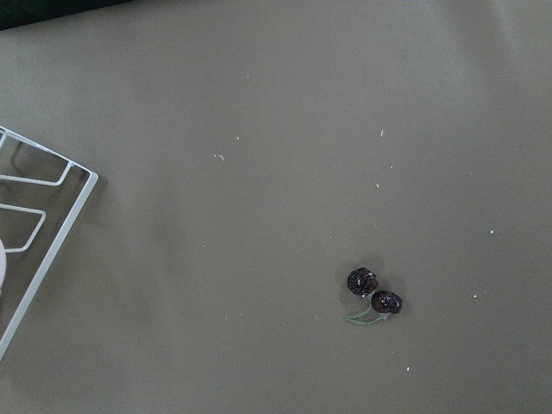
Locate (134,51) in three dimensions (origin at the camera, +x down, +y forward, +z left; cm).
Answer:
(-16.8, 42.5, 15.1)

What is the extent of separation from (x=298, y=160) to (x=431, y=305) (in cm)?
19.1

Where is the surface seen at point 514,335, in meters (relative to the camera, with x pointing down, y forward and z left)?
(0.120, 0.378, -0.225)

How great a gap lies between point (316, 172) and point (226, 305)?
0.524 ft

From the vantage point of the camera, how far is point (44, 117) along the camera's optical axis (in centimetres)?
42.0

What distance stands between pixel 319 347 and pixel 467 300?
148 mm

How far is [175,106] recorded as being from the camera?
417mm

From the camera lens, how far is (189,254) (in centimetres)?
39.9

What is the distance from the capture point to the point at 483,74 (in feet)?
1.339

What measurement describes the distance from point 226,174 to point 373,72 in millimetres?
184

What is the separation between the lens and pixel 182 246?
1.312ft

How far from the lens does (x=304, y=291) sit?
39.0 centimetres

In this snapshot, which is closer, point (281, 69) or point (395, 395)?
point (395, 395)

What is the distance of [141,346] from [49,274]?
118 millimetres

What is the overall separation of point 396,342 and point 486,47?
0.313 m

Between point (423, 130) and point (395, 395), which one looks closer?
point (395, 395)

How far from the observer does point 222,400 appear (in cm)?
38.2

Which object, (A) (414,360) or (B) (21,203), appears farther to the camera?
(B) (21,203)

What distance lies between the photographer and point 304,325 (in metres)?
0.387

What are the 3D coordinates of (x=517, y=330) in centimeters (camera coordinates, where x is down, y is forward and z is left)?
(11.5, 37.9, -22.8)

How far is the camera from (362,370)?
38.0cm
